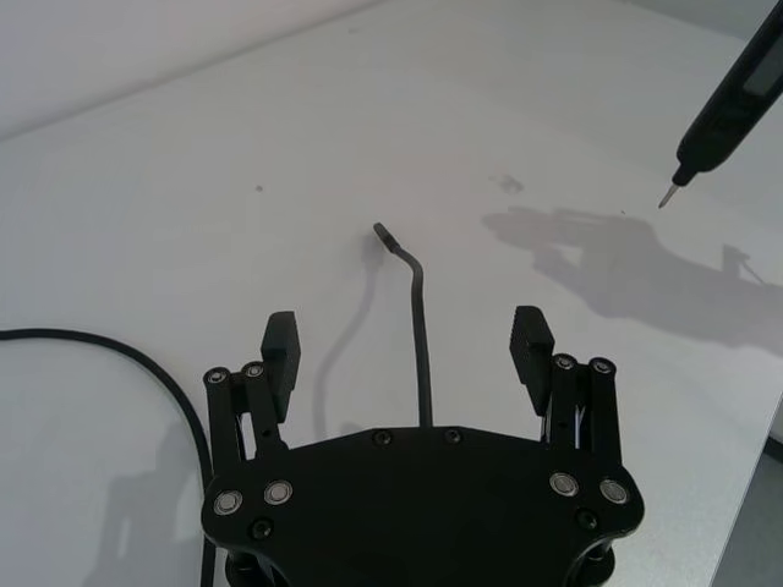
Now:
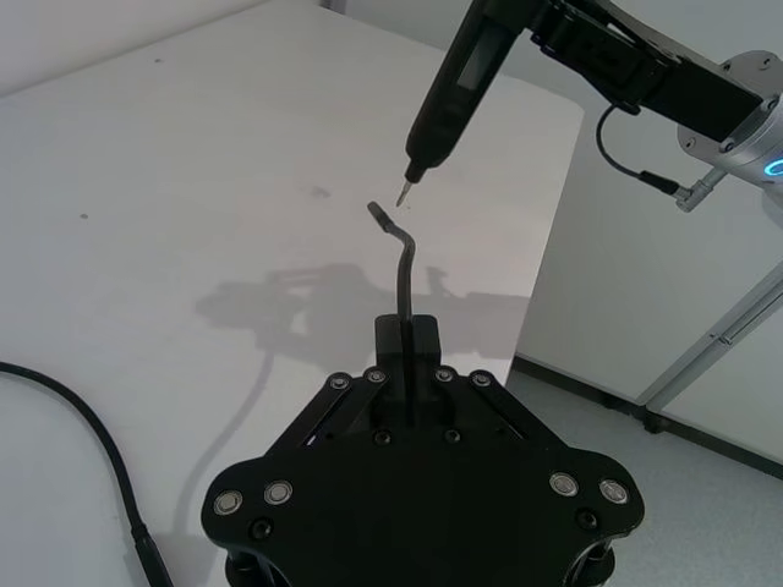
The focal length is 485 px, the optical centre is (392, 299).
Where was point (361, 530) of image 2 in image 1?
on the gripper
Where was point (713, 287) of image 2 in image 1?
out of view
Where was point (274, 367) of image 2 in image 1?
hidden
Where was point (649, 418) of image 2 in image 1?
out of view
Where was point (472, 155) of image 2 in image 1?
hidden
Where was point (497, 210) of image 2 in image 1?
[736, 221]
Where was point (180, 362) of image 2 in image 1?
[313, 363]
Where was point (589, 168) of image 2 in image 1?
out of view
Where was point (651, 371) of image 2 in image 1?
out of view
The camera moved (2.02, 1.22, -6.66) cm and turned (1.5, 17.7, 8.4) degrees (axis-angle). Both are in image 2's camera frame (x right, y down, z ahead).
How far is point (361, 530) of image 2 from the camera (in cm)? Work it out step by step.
In image 1: it moves with the camera, so can't triangulate
Estimated depth ≈ 9.0 cm
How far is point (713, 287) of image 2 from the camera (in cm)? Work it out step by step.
In image 1: out of view, so can't triangulate
Estimated depth ≈ 85.9 cm
